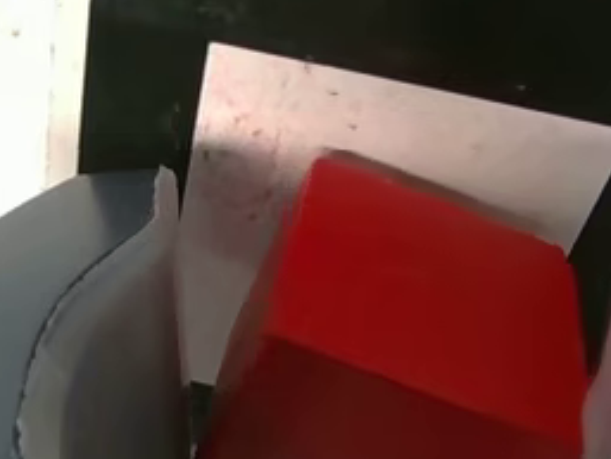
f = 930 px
Q1. How much distance lies between the surface at (x=381, y=198) and the surface at (x=291, y=86), point to point?
A1. 0.021 m

Q2. What's the distance from my viewpoint to the surface at (x=291, y=86)?
A2. 0.139 m

Q3. How much distance separates the camera from the surface at (x=260, y=255)?
A3. 0.158 m

